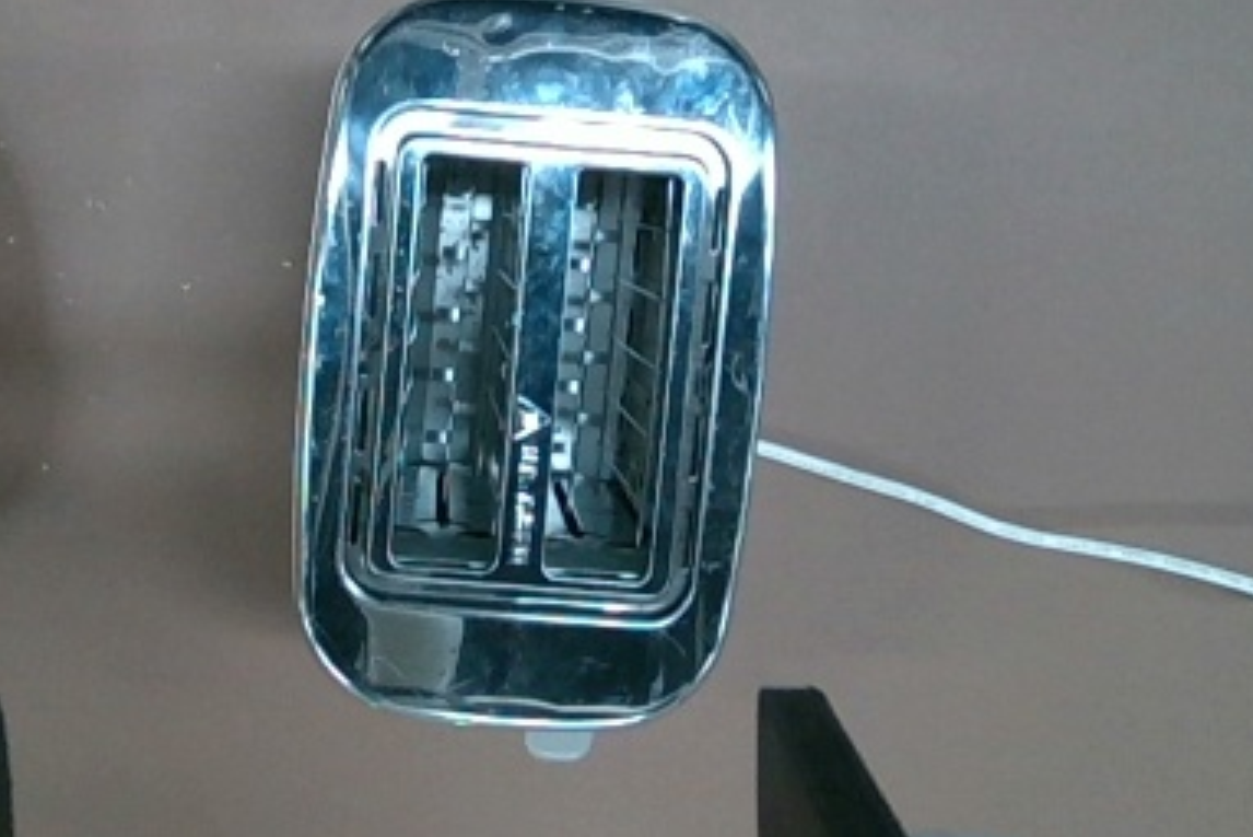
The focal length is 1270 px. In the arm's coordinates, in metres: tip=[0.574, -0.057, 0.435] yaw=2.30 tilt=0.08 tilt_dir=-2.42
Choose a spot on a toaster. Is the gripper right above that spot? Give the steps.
Toaster: at (542, 214)
Going straight down, the gripper lands at: (430, 380)
Offset right in the image ≈ 0.040 m
Offset up in the image ≈ 0.062 m
Image right, in the arm's axes = (cos(yaw), sin(yaw)) = (cos(2.30), sin(2.30)) = (-0.666, 0.746)
Image up, in the arm's axes = (-sin(yaw), cos(yaw)) = (-0.746, -0.666)
Move = offset right · image right + offset up · image up = 0.040 · (-0.666, 0.746) + 0.062 · (-0.746, -0.666) = (-0.073, -0.011) m
New position = tip + move = (0.574, -0.057) + (-0.073, -0.011) = (0.501, -0.068) m
Distance to move = √((-0.073)² + (-0.011)²) = 0.074 m
Lined up (within 0.02 m)? 0.074 ≥ 0.02, so no
